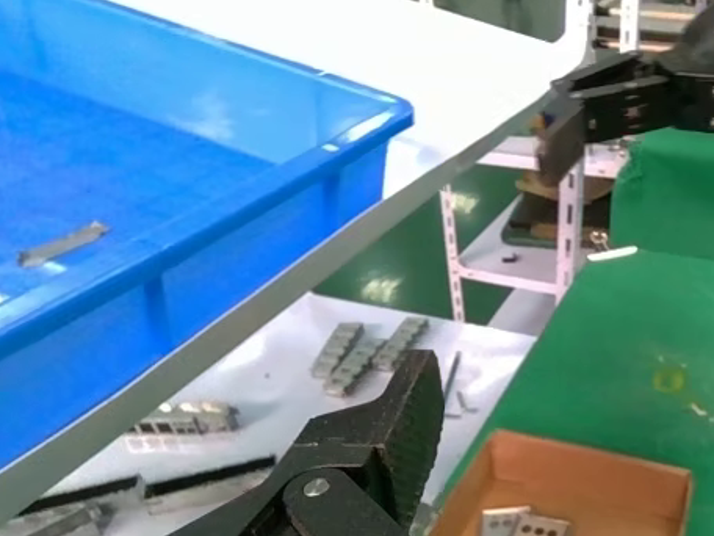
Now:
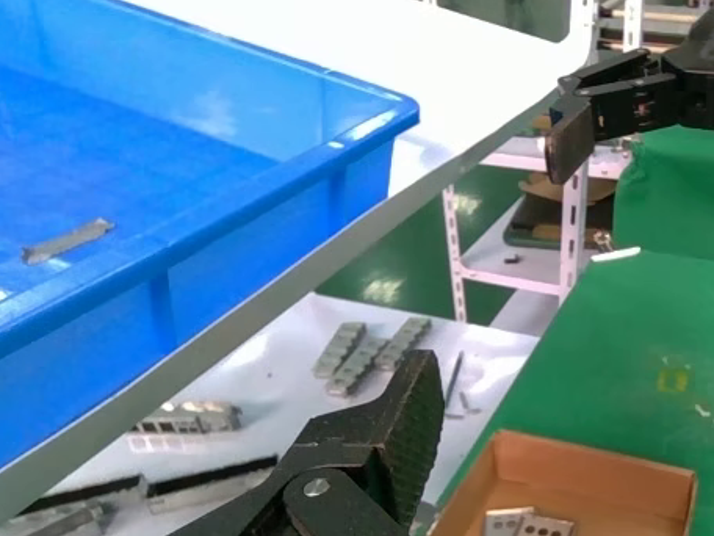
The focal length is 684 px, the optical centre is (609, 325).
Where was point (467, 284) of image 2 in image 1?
[464, 283]
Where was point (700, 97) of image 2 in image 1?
[692, 100]
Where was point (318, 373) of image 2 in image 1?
[316, 373]
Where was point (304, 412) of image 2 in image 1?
[303, 413]
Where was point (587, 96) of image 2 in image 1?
[580, 99]
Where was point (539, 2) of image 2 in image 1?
[536, 0]
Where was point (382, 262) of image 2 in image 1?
[380, 261]
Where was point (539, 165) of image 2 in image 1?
[534, 165]
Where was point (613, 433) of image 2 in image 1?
[609, 432]
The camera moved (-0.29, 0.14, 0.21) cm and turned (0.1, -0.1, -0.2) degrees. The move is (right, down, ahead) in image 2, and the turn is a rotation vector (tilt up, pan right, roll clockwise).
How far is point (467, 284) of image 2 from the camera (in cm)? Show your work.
In image 1: (464, 283)
Lens distortion: small
With the camera's turn undone = (464, 283) rotated by (-0.1, 0.1, 0.2) degrees = (465, 284)
Shift in x = 465 - 467 = -2 px, too small to triangulate
Estimated depth ≈ 225.7 cm
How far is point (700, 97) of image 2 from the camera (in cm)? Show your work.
In image 1: (692, 100)
Lens distortion: small
With the camera's turn undone = (692, 100) rotated by (-0.1, 0.1, 0.2) degrees = (694, 102)
Shift in x = 694 - 700 = -6 px, too small to triangulate
Estimated depth ≈ 32.4 cm
